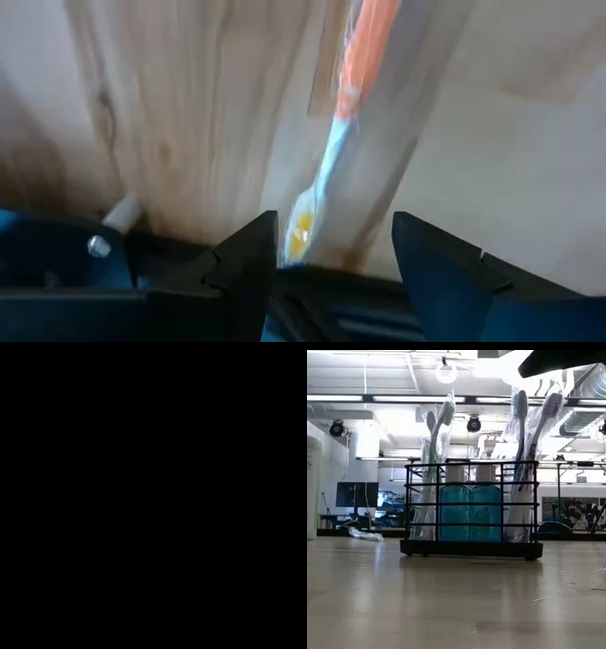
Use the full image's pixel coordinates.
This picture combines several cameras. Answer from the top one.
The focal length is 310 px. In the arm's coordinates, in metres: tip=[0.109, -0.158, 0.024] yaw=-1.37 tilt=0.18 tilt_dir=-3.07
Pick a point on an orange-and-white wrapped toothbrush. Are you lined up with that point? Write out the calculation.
Orange-and-white wrapped toothbrush: at (345, 90)
Going straight down, the gripper lands at: (329, 185)
Error right in the picture ≈ 0.004 m
Error up in the picture ≈ 0.042 m
Picture right, in the arm's axes = (cos(yaw), sin(yaw)) = (cos(-1.37), sin(-1.37)) = (0.199, -0.980)
Picture up, in the arm's axes = (-sin(yaw), cos(yaw)) = (0.980, 0.199)
Move = error right × picture right + error up × picture up = 0.004 × (0.199, -0.980) + 0.042 × (0.980, 0.199) = (0.042, 0.004) m
Target = tip + move = (0.109, -0.158) + (0.042, 0.004) = (0.151, -0.154) m
Distance to move = √(0.042² + 0.004²) = 0.042 m
Lined up (within 0.02 m)? 0.042 ≥ 0.02, so no
